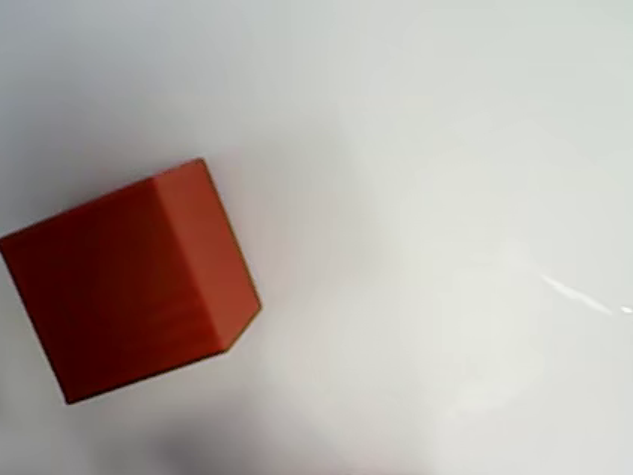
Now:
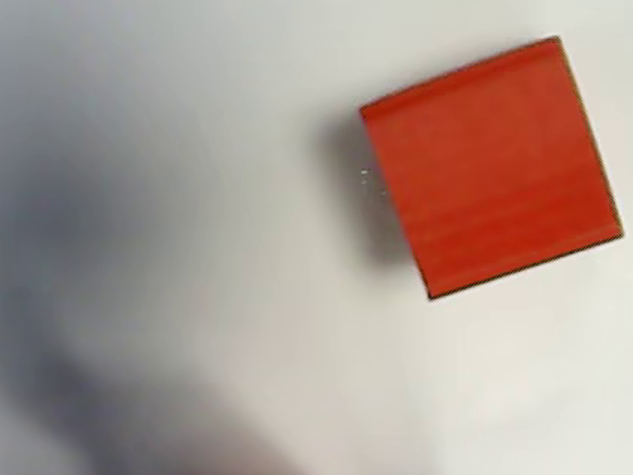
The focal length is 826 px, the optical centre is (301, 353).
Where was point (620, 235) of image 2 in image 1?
[219, 349]
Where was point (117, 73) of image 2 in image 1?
out of view
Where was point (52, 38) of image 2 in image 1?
out of view
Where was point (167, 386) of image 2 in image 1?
out of view
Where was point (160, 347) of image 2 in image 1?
out of view
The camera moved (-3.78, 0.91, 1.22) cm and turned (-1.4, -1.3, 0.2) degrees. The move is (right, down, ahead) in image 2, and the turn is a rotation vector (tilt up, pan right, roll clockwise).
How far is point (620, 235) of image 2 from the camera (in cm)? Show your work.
Same point in image 1: (219, 349)
Lens distortion: too large to triangulate
Depth ~ 7.4 cm
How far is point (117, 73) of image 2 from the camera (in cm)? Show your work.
Same point in image 1: out of view, so can't triangulate
Depth ~ 9.3 cm
